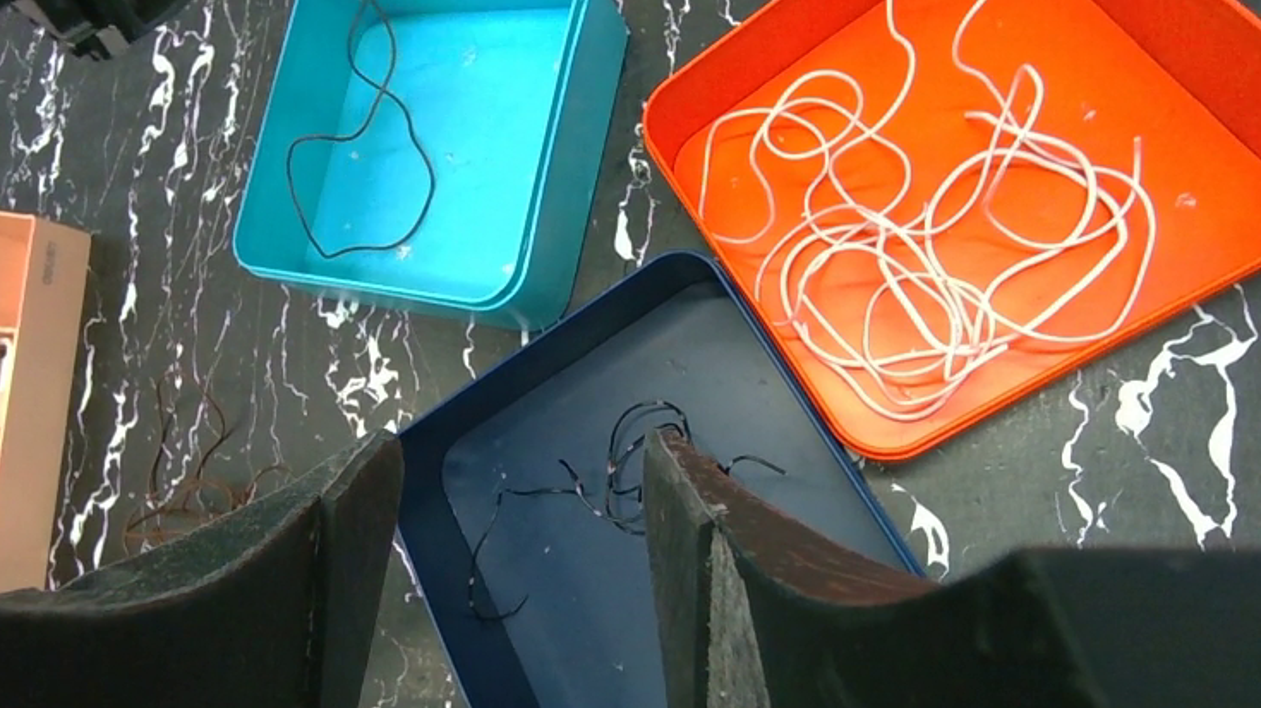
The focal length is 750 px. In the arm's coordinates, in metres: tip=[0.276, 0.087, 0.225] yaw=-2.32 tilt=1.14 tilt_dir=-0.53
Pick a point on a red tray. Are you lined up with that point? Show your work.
Red tray: at (1152, 54)
Where the gripper would land, going straight down: (733, 486)
Gap right in the picture ≈ 0.178 m
Gap up in the picture ≈ 0.164 m
Picture right, in the arm's axes = (cos(yaw), sin(yaw)) = (cos(-2.32), sin(-2.32)) = (-0.681, -0.732)
Picture up, in the arm's axes = (-sin(yaw), cos(yaw)) = (0.732, -0.681)
Move = gap right * picture right + gap up * picture up = 0.178 * (-0.681, -0.732) + 0.164 * (0.732, -0.681) = (-0.001, -0.242) m
Target = tip + move = (0.276, 0.087) + (-0.001, -0.242) = (0.275, -0.155) m
Distance to move = sqrt((-0.001)^2 + (-0.242)^2) = 0.242 m
Lined up (within 0.02 m)? 0.242 >= 0.02, so no
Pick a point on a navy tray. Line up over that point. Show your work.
Navy tray: at (556, 667)
Where the gripper would land, going straight down: (733, 486)
Gap right in the picture ≈ -0.089 m
Gap up in the picture ≈ -0.082 m
Picture right, in the arm's axes = (cos(yaw), sin(yaw)) = (cos(-2.32), sin(-2.32)) = (-0.681, -0.732)
Picture up, in the arm's axes = (-sin(yaw), cos(yaw)) = (0.732, -0.681)
Move = gap right * picture right + gap up * picture up = -0.089 * (-0.681, -0.732) + (-0.082) * (0.732, -0.681) = (0.001, 0.121) m
Target = tip + move = (0.276, 0.087) + (0.001, 0.121) = (0.277, 0.208) m
Distance to move = sqrt(0.001^2 + 0.121^2) = 0.121 m
Already lined up (within 0.02 m)? 0.121 >= 0.02, so no
